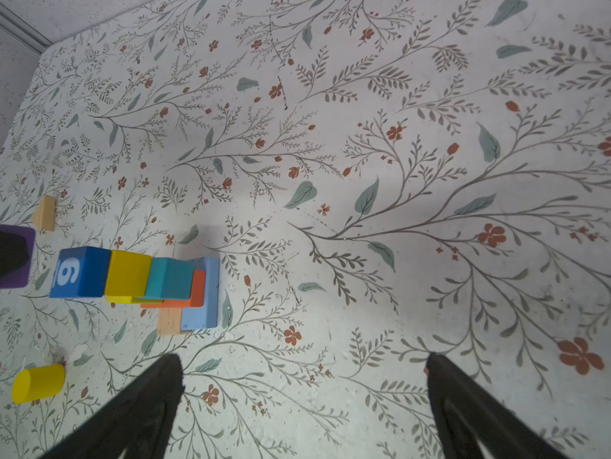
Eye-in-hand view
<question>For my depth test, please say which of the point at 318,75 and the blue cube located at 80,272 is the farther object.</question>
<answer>the point at 318,75</answer>
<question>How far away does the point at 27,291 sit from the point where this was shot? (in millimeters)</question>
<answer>356mm</answer>
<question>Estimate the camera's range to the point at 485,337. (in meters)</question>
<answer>0.167m</answer>
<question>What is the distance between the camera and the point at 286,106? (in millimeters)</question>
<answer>272mm</answer>
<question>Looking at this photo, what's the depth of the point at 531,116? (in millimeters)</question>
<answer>187mm</answer>
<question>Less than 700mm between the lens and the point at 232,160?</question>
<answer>yes</answer>
